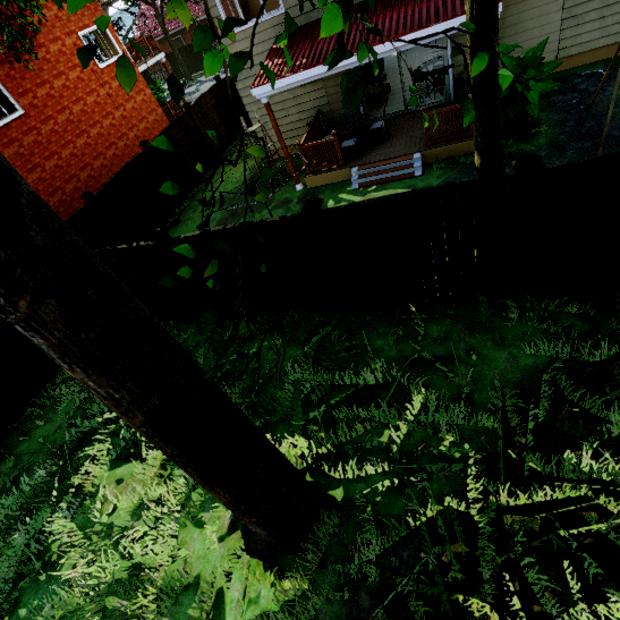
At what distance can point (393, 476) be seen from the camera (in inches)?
197

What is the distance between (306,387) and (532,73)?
8.34 m

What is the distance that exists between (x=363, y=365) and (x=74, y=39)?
19.6 m

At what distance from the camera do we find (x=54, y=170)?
15.0m

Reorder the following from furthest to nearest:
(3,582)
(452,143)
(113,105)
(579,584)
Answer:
1. (113,105)
2. (452,143)
3. (3,582)
4. (579,584)

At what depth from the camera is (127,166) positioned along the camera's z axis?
39.9 feet

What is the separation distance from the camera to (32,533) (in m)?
6.36

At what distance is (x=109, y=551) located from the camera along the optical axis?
17.6 ft

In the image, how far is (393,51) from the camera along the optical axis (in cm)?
862

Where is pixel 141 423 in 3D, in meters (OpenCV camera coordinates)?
(-1.40, 0.95, 3.00)

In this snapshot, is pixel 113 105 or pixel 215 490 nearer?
pixel 215 490

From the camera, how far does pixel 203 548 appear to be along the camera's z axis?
520cm

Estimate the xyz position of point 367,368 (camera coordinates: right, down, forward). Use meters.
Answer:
(1.03, 1.06, 6.38)

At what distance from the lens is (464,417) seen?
17.2 ft

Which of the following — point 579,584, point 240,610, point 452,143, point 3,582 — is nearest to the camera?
point 579,584

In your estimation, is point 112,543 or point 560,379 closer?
point 560,379

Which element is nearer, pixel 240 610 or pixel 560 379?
pixel 240 610

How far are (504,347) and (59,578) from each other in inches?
311

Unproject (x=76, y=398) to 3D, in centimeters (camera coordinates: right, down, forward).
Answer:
(-547, 210, 855)

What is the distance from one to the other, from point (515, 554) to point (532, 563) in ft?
0.56

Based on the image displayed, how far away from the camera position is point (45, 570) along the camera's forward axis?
19.0 ft

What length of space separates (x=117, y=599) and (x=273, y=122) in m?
11.1

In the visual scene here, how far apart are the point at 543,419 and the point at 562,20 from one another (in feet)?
40.0
